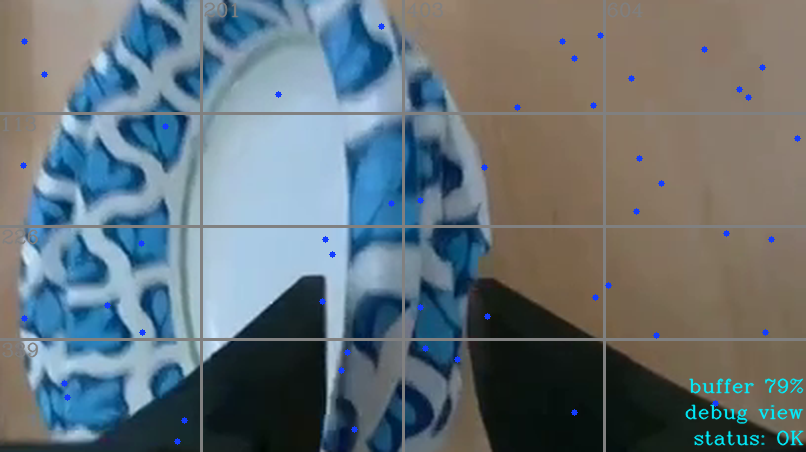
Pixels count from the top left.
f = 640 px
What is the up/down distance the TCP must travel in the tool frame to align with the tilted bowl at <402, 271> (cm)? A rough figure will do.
Up 1 centimeter
